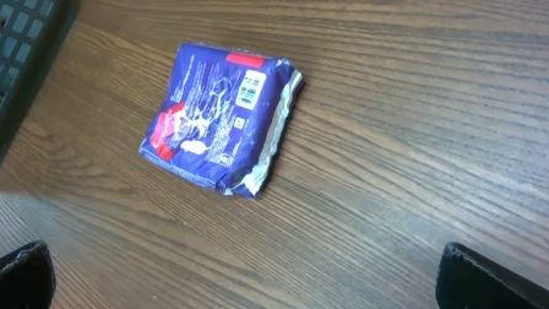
the white barcode at (253, 81) forward offset from fingertips along the tool axis	25.9 cm
lateral correction for the purple packet at (217, 125)	Left
forward gap from fingertips along the tool axis to the purple packet at (217, 125)	24.9 cm
the white barcode at (253, 81) sideways distance from gripper	Right by 0.7 cm
